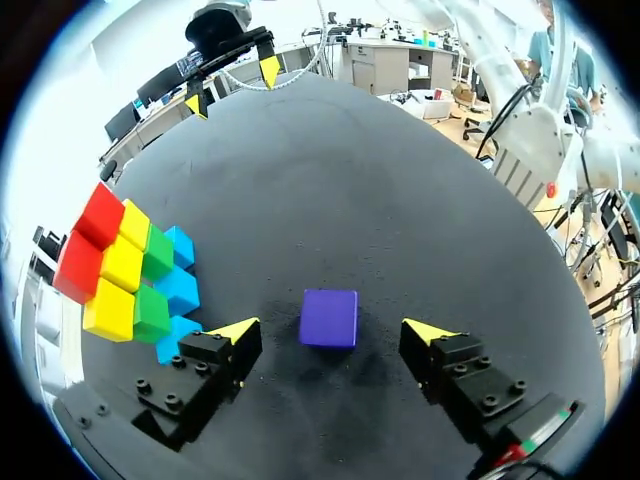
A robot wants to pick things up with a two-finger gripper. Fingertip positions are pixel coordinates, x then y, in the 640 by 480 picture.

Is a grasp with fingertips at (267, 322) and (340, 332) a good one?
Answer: No

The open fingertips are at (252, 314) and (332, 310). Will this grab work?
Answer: No

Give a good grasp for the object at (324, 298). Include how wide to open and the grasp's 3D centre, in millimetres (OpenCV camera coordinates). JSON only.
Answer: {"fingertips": [[293, 322], [375, 325]], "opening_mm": 52, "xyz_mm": [2, 49, 123]}

